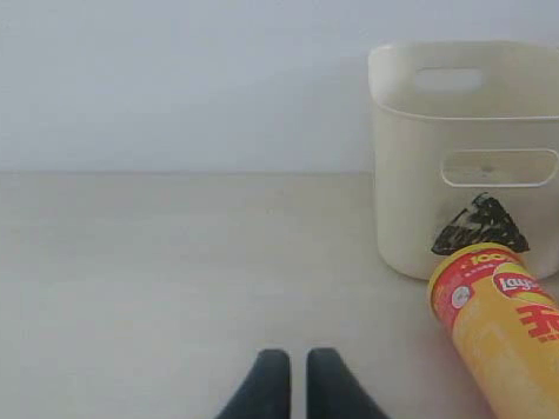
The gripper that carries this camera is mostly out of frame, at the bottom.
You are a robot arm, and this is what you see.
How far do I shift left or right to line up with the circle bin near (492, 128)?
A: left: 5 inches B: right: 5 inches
B

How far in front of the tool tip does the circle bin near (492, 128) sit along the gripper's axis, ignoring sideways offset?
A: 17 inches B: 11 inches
B

